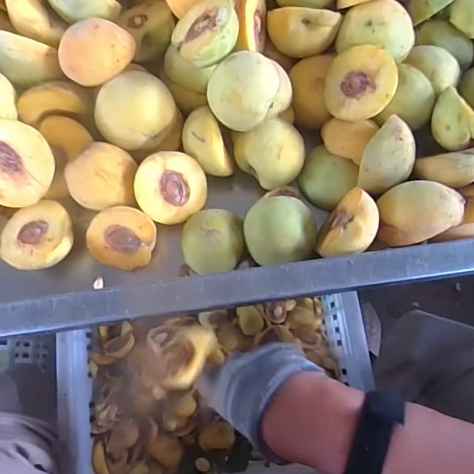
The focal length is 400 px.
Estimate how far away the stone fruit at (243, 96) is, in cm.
33.3
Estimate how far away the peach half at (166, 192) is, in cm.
36.6
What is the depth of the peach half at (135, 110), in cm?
34.7
